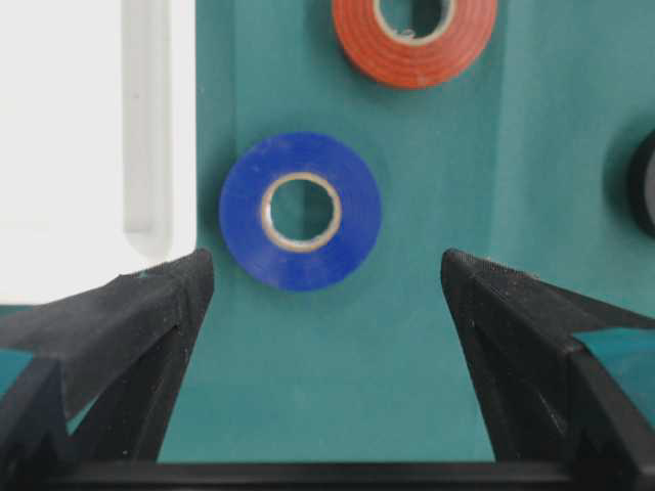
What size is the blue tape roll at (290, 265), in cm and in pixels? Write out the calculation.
Physical span ≈ 7.4 cm
Edge pixels: (219, 212), (380, 212)
Span in the image = 380 − 219 = 161 px
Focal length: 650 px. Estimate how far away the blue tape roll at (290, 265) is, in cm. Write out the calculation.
Distance = focal length × physical span ÷ span in the image = 650 × 7.4 ÷ 161 = 29.9 cm
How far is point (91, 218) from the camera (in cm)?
31.6
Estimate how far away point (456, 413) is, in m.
0.333
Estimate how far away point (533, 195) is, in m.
0.321
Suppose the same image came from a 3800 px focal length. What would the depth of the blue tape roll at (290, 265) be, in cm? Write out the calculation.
Distance = focal length × physical span ÷ span in the image = 3800 × 7.4 ÷ 161 = 174.7 cm
